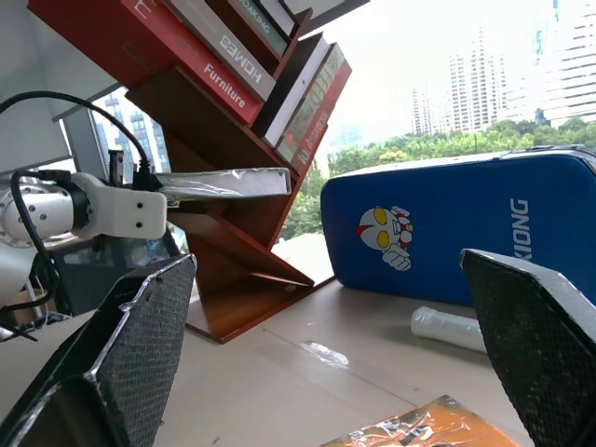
### Hey, how wide's the book?
About 3.1 centimetres.

### what is distance of the book to the camera
About 40.5 centimetres.

